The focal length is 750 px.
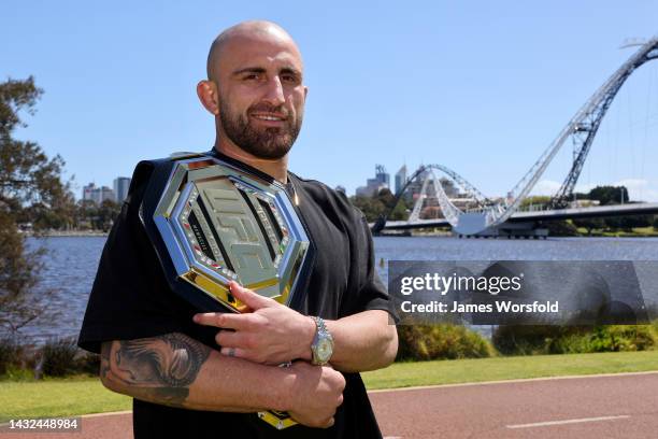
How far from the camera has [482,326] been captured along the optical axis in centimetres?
1803

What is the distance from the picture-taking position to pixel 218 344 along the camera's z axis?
169 centimetres

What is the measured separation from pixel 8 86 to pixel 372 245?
67.0 ft

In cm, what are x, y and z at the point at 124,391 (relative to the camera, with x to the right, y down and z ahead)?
(-47, 39, 172)

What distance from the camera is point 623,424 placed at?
28.2 ft

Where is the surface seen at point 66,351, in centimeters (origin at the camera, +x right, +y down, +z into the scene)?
(-542, 272, 1545)

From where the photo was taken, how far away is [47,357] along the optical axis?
1527cm

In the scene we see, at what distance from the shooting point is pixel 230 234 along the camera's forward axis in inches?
65.6

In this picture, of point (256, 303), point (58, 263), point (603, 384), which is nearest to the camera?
point (256, 303)

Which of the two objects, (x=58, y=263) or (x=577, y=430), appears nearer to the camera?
(x=577, y=430)

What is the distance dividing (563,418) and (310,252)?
8.03 meters

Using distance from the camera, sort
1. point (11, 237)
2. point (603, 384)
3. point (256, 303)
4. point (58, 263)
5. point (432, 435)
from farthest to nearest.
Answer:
1. point (58, 263)
2. point (11, 237)
3. point (603, 384)
4. point (432, 435)
5. point (256, 303)

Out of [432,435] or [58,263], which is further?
[58,263]

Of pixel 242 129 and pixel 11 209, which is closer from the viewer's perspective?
pixel 242 129

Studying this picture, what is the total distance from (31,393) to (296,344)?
10.4 metres

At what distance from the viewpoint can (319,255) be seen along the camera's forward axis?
1.88m

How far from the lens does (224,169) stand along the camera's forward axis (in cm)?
178

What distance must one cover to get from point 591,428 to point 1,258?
16.0 meters

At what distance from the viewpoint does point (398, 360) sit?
15273 millimetres

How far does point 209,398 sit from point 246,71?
0.80m

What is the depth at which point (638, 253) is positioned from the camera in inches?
3007

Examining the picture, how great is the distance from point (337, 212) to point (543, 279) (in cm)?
1557

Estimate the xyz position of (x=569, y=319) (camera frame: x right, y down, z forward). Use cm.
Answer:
(527, 218, 1642)
